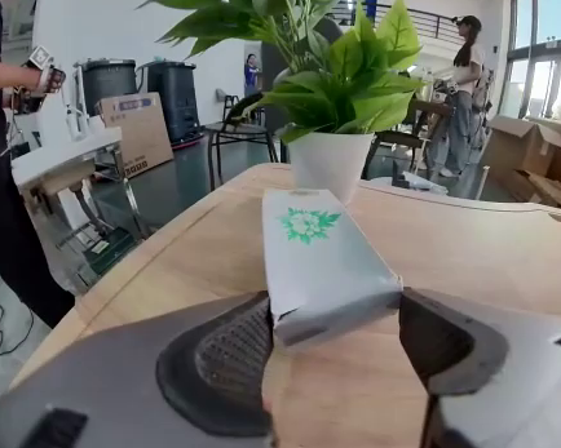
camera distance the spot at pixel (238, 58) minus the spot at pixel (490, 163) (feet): 6.6
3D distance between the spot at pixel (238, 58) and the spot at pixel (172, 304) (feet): 16.4
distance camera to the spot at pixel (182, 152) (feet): 7.2
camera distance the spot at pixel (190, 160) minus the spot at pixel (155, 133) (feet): 1.0
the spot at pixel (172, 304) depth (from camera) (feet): 0.5
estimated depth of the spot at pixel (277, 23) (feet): 0.4
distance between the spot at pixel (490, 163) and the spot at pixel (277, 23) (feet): 9.8
